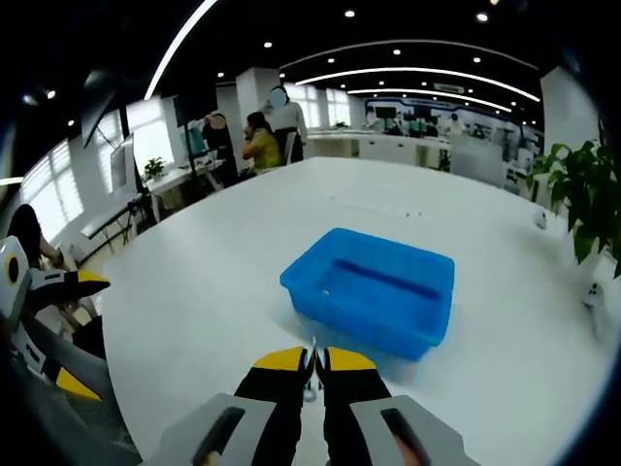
1. Point (310, 78) vs point (153, 165): is the first one farther from the camera?
yes
2. In terms of depth, which comes first from the camera: point (465, 338) or point (415, 330)? Reply in plain English.
Point (415, 330) is closer to the camera.
3. Depth ordering question: point (175, 190) in front of point (338, 200) relative to the camera?
no
4. From the camera, how far is point (251, 77), in metres? Reply in plain English.
2.69 m from the camera.
5. How much distance lies between point (175, 190) and point (310, 78), point to point, in metres? Reply in plain English.
I get 4.51 m.
6. Measure how far point (153, 165) and point (251, 77) are from each other. Give it in metres. Reply in plain English.
Looks like 2.36 m.
